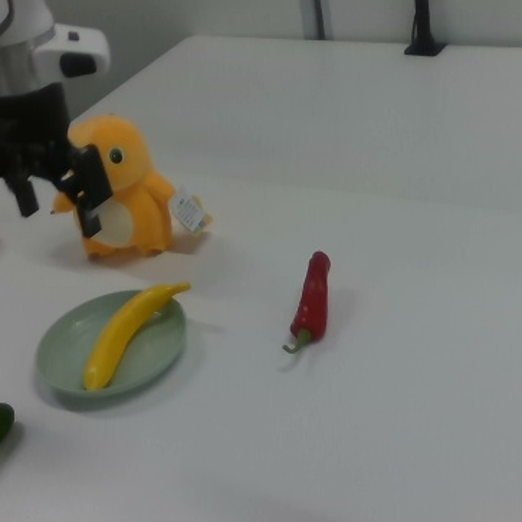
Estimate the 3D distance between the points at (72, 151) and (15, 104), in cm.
7.1
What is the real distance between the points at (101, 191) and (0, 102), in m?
0.128
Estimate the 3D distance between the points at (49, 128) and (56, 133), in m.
0.010
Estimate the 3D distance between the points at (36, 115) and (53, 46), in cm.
7.0
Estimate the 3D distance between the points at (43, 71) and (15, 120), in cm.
5.8
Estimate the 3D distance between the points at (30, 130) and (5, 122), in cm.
2.5
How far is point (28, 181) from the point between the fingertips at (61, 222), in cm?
5.8
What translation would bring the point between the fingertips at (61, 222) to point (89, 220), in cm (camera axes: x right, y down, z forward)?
4.1, -0.1, -4.3
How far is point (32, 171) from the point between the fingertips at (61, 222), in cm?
6.8
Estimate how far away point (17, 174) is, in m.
0.906
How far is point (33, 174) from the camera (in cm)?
89.7
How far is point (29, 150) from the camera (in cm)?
87.8
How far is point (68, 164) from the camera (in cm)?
88.3
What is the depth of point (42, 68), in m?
0.803
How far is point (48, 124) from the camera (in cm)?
84.0
